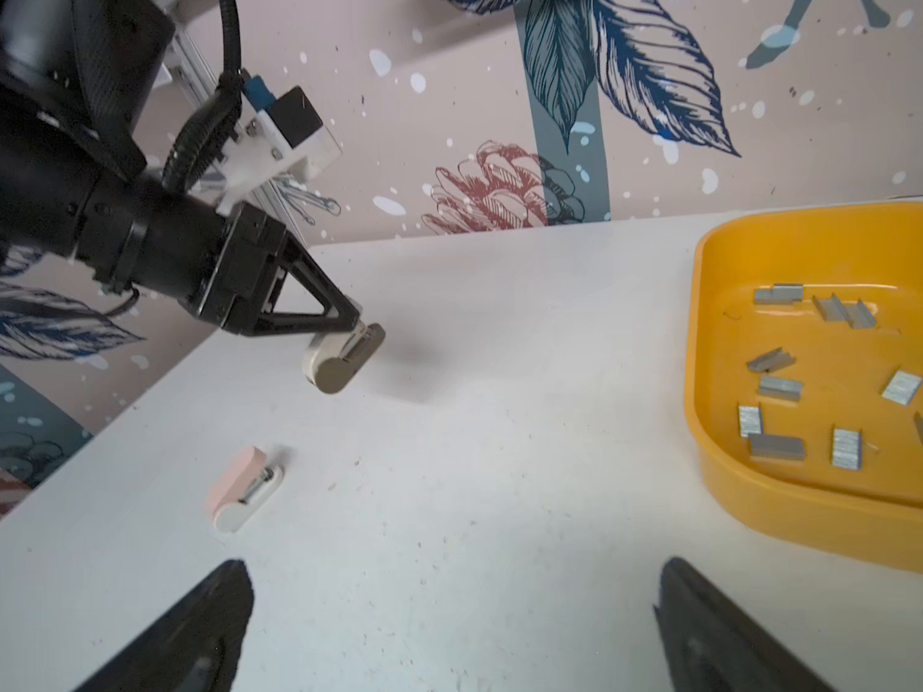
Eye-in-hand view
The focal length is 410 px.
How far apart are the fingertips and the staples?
~33.3 centimetres
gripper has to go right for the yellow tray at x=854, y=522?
Yes
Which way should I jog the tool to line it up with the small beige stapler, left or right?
Left
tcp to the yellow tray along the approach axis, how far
~6.5 centimetres
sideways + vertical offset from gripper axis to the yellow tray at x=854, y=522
17.8 centimetres right; 6.1 centimetres down
